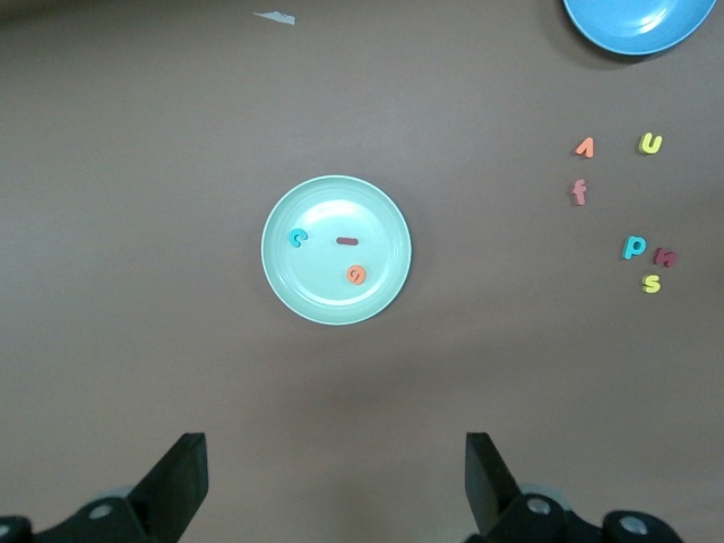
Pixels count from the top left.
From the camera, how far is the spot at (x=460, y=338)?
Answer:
24.1 in
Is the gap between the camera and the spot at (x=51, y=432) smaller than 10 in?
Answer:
nope
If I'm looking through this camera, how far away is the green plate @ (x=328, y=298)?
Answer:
23.7 in
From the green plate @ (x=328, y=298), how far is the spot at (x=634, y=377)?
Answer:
17.6 in
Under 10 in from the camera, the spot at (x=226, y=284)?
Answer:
nope
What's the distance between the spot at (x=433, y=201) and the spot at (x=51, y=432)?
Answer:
25.5 in
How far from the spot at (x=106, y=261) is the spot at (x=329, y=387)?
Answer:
14.1 in
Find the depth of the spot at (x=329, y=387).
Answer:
24.6 in
